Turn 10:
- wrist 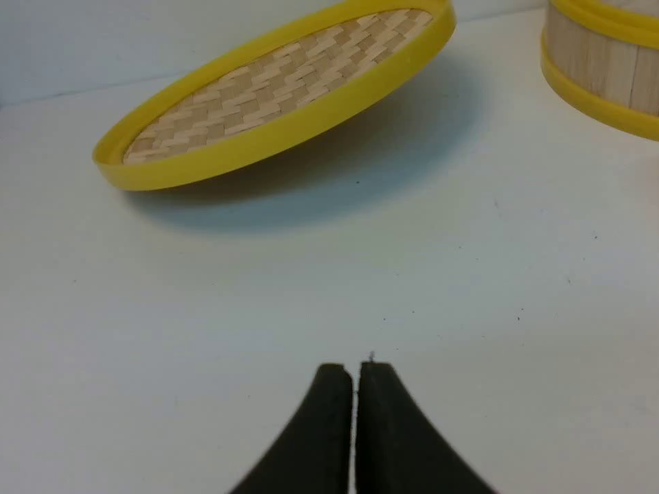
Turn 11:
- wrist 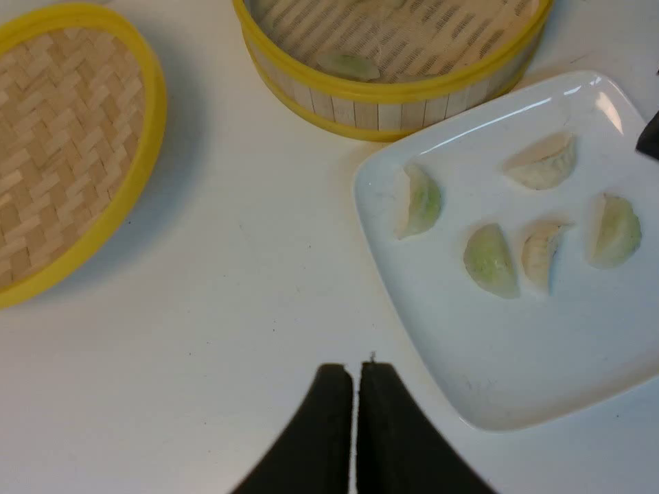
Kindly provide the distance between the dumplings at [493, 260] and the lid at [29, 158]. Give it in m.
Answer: 0.377 meters
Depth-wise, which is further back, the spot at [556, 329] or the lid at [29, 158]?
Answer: the lid at [29, 158]
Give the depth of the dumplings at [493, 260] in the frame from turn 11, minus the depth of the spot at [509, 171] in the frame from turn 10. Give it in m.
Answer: 0.069 meters
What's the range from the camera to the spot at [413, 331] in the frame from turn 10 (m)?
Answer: 0.300 meters
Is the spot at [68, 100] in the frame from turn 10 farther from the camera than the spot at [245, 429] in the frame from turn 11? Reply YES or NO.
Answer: YES
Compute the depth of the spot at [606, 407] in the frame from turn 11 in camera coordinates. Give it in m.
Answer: 0.426 meters
